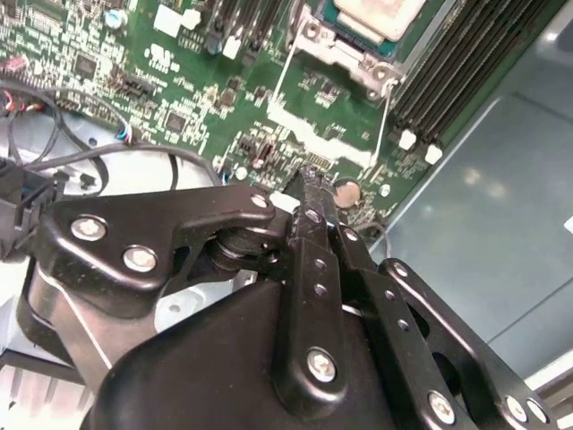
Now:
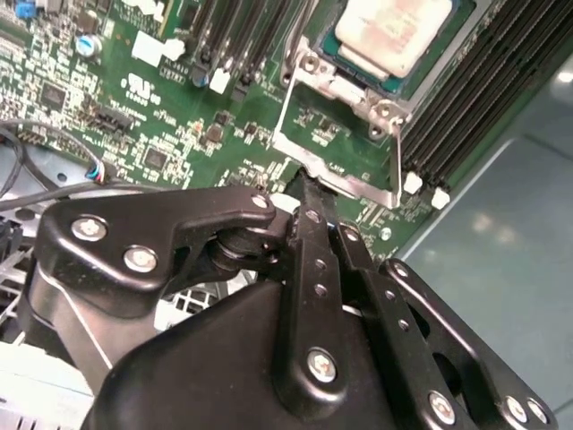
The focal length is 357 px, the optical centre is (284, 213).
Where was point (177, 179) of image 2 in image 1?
[195, 141]
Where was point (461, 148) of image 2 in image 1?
[453, 107]
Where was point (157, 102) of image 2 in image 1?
[176, 70]
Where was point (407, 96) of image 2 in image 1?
[402, 58]
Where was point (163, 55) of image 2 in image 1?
[181, 25]
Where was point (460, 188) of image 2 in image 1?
[453, 146]
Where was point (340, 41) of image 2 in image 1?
[339, 8]
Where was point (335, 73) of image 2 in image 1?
[335, 39]
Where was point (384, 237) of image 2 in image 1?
[383, 194]
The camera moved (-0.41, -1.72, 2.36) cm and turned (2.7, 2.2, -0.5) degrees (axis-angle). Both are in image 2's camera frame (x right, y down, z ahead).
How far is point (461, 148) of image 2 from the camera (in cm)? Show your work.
Match in image 1: (453, 107)
Lens distortion: small
With the camera's turn undone = (453, 107) rotated by (-2.7, -2.2, 0.5) degrees = (435, 128)
Shift in x = 435 - 461 = -26 px
Pixels from centre = 435 - 284 = 151 px
Depth = (focal length · move right - pixels from centre · move ahead) / shift = (357 · (-0.41) - 151 · 2.36) / (-26) = (-146.37 - 356.36) / (-26) = -502.73 / (-26) = 19.3 cm
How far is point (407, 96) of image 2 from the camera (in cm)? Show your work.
Match in image 1: (402, 58)
Lens distortion: small
With the camera's turn undone = (402, 58) rotated by (-2.7, -2.2, 0.5) degrees = (386, 80)
Shift in x = 386 - 407 = -21 px
Pixels from centre = 386 - 284 = 102 px
Depth = (focal length · move right - pixels from centre · move ahead) / shift = (357 · (-0.41) - 102 · 2.36) / (-21) = (-146.37 - 240.72) / (-21) = -387.09 / (-21) = 18.4 cm
